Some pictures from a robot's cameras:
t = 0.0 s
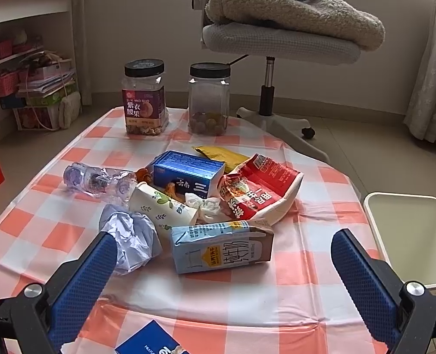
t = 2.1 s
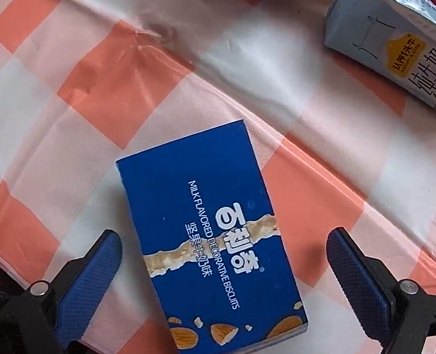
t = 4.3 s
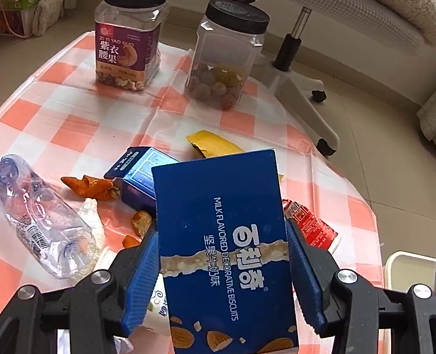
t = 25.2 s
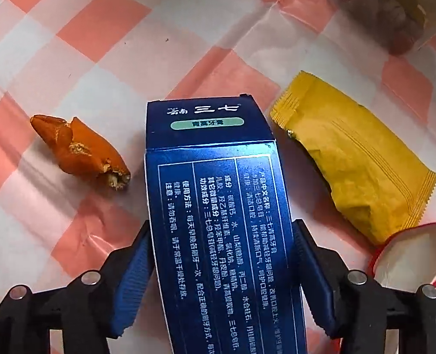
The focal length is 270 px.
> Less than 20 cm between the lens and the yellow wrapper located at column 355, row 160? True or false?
True.
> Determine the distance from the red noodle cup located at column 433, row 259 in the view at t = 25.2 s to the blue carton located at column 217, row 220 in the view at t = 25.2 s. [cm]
11.1 cm.
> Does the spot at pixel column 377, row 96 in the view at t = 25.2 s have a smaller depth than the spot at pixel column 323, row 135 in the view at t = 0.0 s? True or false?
True.
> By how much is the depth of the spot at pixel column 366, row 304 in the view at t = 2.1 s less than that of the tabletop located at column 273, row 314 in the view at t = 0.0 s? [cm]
19.3 cm.
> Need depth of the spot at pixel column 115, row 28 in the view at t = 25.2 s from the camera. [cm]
15.6 cm.
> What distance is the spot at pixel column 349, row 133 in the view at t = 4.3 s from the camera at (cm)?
95.2 cm.
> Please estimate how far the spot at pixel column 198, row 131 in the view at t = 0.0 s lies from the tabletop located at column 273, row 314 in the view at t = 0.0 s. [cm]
45.9 cm.
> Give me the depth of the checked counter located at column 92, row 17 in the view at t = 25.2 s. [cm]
15.6 cm.
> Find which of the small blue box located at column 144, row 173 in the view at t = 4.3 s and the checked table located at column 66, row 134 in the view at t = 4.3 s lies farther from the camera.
The checked table.
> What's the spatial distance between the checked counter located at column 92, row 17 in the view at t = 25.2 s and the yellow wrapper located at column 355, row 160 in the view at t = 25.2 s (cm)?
20.3 cm.
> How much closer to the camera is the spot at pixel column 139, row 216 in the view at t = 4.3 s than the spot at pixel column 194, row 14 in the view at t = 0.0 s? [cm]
93.2 cm.
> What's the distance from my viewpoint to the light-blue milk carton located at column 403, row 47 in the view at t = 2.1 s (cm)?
10.6 cm.
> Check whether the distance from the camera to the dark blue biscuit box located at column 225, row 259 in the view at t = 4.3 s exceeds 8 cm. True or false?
True.
